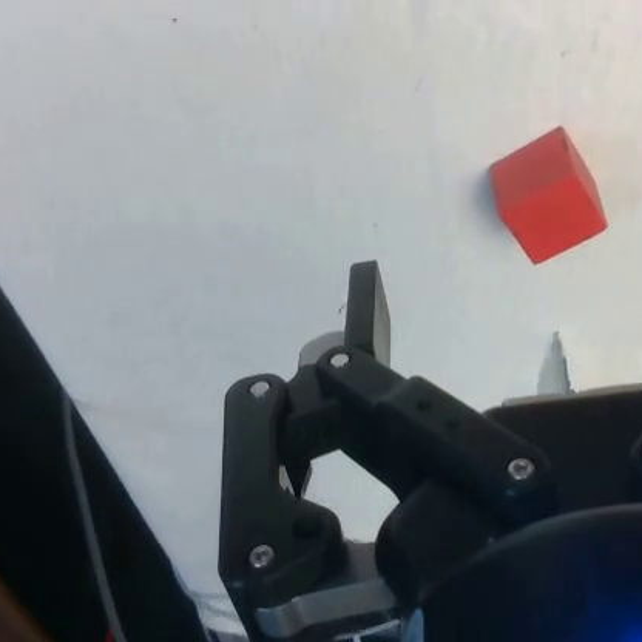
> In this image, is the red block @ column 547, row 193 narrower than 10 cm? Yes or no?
Yes.
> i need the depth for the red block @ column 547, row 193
53.1 cm.
